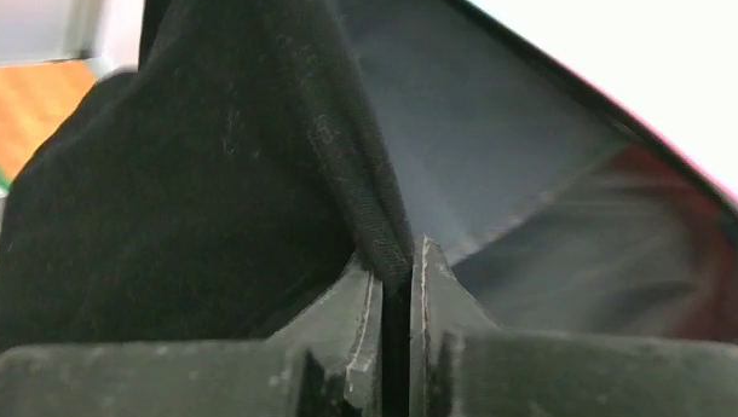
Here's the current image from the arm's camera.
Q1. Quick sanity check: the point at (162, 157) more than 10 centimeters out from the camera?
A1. yep

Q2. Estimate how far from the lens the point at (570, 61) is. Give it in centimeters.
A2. 36.5

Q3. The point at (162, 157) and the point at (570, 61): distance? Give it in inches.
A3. 11.5

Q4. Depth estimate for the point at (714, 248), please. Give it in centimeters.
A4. 27.4

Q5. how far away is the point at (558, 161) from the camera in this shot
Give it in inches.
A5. 13.1

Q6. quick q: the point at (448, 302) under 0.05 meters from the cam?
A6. nope

